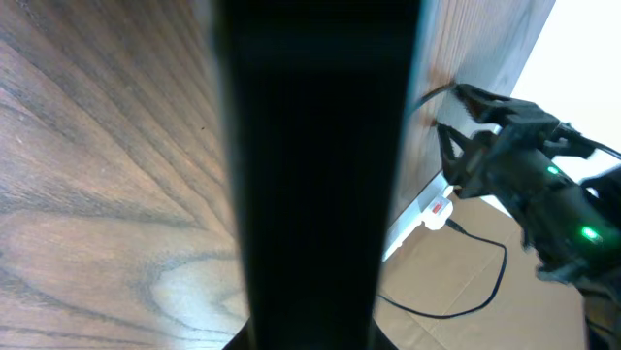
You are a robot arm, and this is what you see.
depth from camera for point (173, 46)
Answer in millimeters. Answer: 117
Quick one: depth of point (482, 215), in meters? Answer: 0.931
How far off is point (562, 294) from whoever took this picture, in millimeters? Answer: 795
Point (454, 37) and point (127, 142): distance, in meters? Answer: 0.277
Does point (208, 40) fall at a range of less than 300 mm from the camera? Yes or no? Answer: yes
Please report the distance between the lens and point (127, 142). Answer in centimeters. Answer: 12.7
